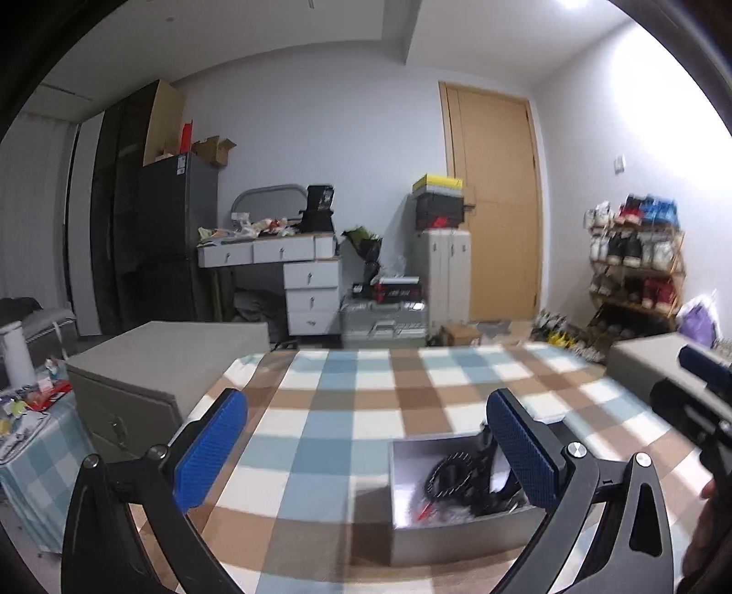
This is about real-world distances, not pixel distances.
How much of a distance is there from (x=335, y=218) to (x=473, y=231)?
1.107 metres

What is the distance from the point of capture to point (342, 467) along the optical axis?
265 mm

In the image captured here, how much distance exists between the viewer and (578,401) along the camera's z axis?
0.332 meters

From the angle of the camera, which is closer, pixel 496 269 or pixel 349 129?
pixel 349 129

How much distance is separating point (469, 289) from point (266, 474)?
1.658 metres

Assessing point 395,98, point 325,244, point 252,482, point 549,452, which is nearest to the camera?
point 549,452

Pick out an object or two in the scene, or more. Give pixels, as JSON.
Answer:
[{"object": "black beaded ring", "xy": [451, 475]}]

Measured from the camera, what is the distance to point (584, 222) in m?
1.319

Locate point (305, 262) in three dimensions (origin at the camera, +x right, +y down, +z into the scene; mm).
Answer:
(-370, -300, 1664)

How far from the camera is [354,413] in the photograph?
368mm

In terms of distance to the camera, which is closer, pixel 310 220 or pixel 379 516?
pixel 379 516

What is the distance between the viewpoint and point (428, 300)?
168.9cm

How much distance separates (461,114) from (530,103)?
0.827 metres

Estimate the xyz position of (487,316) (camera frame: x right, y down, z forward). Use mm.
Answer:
(1039, 38, 2274)

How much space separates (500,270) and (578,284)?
27.53 inches

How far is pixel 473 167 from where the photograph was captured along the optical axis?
77.59 inches

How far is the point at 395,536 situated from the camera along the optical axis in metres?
0.131

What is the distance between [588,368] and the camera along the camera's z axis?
1.398ft
